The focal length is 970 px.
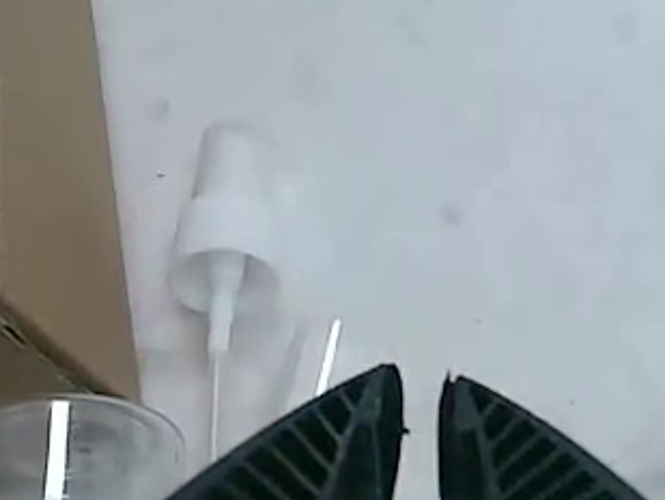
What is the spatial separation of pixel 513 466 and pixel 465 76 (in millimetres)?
139

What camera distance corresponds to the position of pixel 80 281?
0.202 meters

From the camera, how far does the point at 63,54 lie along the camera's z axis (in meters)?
0.248

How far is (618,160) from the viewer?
20.4 centimetres

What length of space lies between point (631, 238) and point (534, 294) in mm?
23

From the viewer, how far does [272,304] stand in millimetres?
214

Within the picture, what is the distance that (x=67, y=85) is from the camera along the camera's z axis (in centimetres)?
24.3

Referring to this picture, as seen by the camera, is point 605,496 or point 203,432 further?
point 203,432

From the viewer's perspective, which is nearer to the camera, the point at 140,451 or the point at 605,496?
the point at 605,496

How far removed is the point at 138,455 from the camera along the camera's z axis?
201 millimetres

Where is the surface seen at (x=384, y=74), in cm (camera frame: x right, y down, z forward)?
(1.3, -4.4, 24.1)

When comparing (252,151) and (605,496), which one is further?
(252,151)

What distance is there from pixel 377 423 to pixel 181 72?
6.48 inches

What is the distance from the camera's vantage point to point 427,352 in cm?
19.5

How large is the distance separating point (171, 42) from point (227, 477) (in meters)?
0.188

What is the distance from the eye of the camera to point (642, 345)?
180 mm

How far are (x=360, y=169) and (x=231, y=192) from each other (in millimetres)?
30

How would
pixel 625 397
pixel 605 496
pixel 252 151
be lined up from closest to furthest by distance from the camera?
1. pixel 605 496
2. pixel 625 397
3. pixel 252 151

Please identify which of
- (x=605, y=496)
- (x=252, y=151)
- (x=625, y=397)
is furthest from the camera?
(x=252, y=151)

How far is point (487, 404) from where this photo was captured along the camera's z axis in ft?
0.403

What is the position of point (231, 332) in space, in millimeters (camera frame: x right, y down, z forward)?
(-22, 18, 215)

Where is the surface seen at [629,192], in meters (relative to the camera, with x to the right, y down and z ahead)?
(0.063, -0.012, 0.199)

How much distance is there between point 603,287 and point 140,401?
9.8 cm
